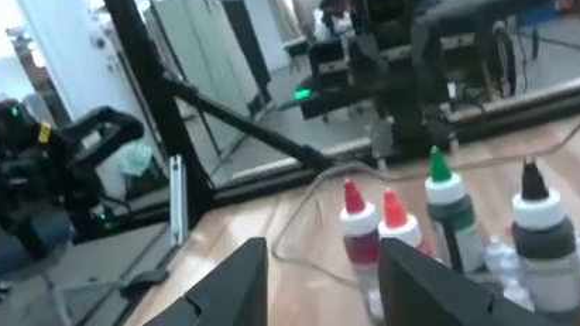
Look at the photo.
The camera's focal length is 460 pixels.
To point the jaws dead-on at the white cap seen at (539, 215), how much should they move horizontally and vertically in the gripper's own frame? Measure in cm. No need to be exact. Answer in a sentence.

It's 15 cm to the right and 6 cm down in the gripper's frame.

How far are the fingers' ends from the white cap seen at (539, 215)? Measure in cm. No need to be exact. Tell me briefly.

Roughly 22 cm.

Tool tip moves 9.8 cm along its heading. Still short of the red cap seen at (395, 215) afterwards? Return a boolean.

true

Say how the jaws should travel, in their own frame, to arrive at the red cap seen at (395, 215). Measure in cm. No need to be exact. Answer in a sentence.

It's 7 cm to the right, 7 cm down and 18 cm forward in the gripper's frame.

